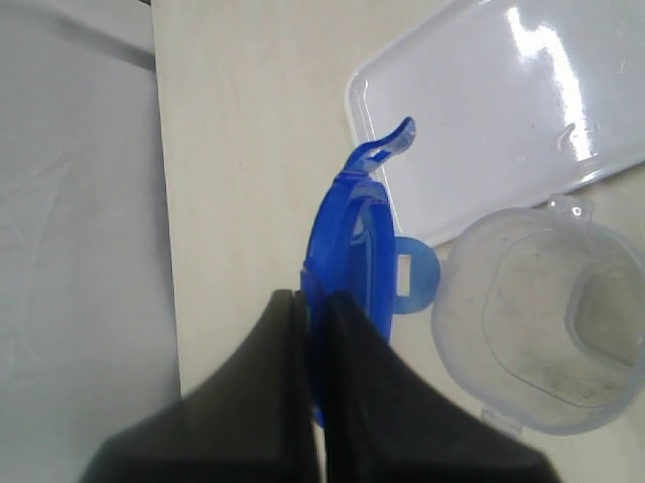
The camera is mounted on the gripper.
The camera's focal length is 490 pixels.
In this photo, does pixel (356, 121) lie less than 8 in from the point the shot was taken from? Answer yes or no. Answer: no
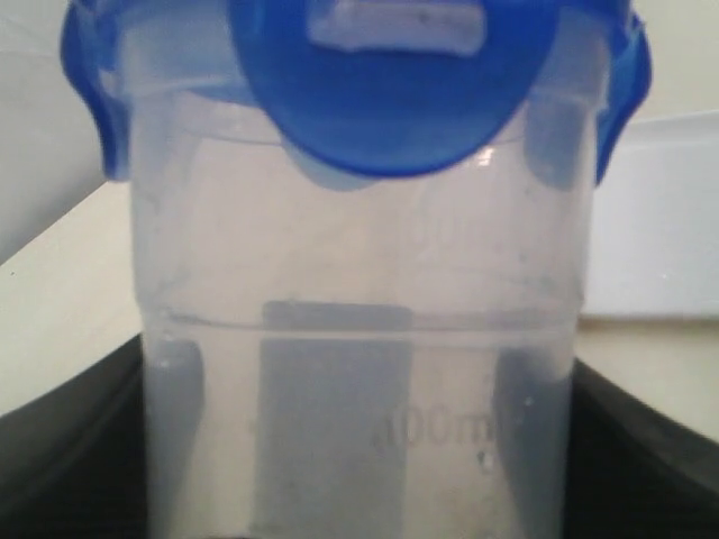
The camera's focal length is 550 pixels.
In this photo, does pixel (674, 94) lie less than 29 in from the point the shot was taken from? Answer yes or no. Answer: yes
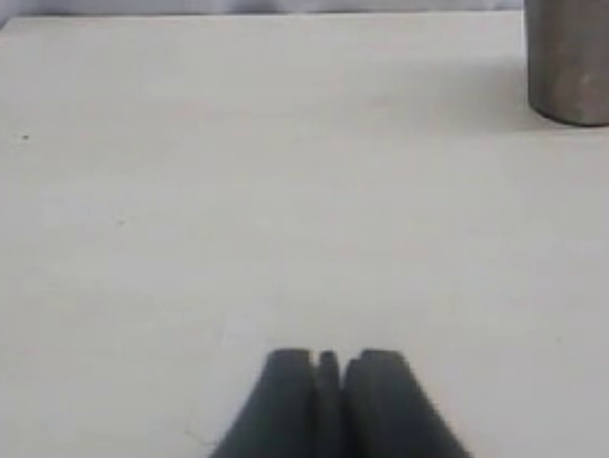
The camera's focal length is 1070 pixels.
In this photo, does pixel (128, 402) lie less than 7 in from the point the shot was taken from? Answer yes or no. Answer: no
